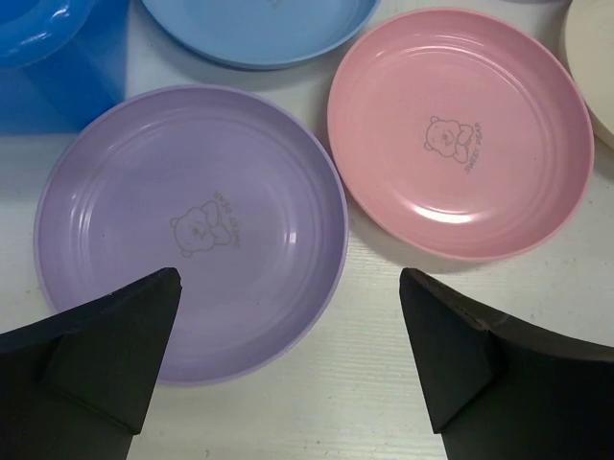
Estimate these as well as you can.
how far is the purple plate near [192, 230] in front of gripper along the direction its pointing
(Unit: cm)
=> About 8.7 centimetres
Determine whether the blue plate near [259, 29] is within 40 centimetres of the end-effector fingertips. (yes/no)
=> Yes
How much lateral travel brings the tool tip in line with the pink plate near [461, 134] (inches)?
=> Right by 5.0 inches
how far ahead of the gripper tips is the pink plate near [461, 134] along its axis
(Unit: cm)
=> About 16.8 centimetres
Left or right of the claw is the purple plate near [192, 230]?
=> Left
